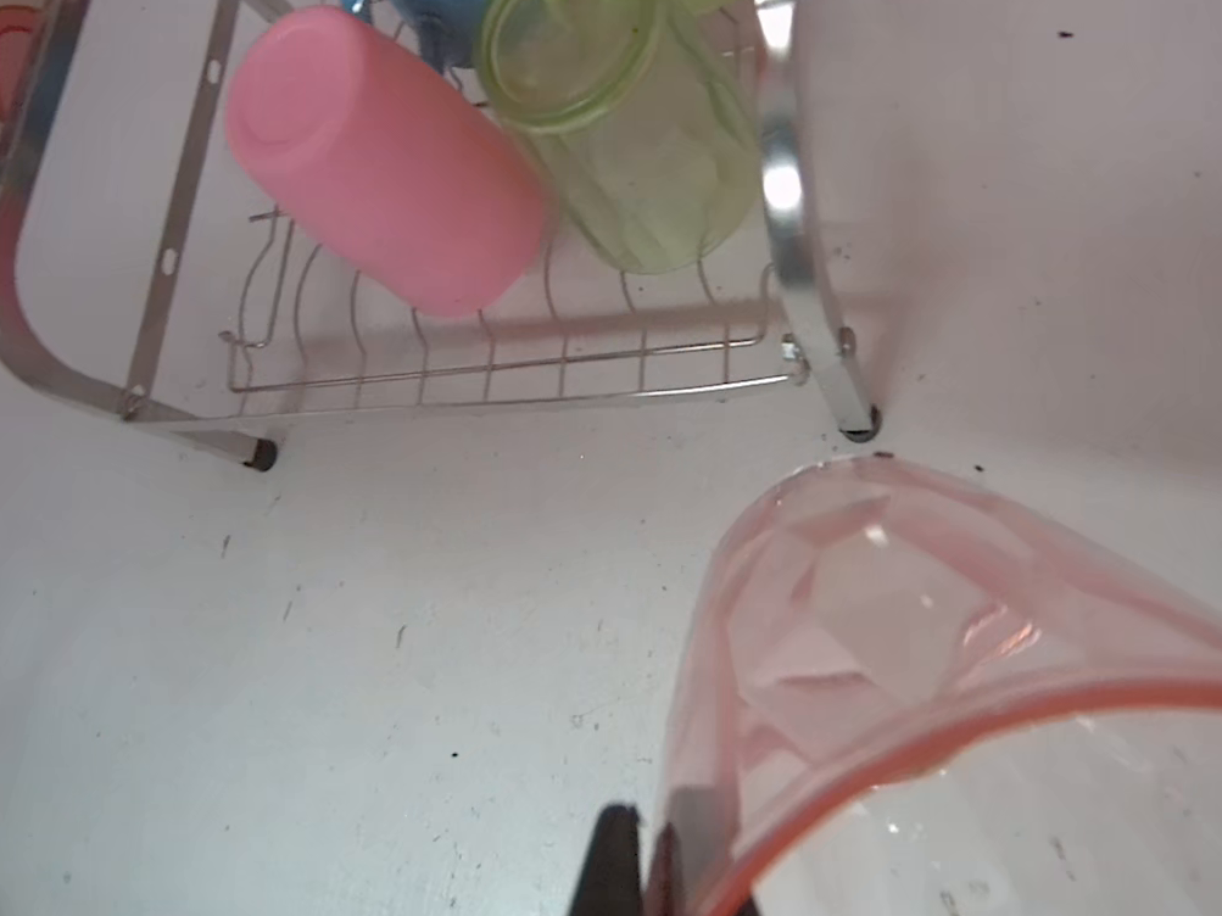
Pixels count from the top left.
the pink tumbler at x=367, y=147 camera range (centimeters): 26.3
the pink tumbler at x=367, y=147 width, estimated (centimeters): 6.8
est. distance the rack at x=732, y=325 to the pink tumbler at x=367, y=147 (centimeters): 16.5
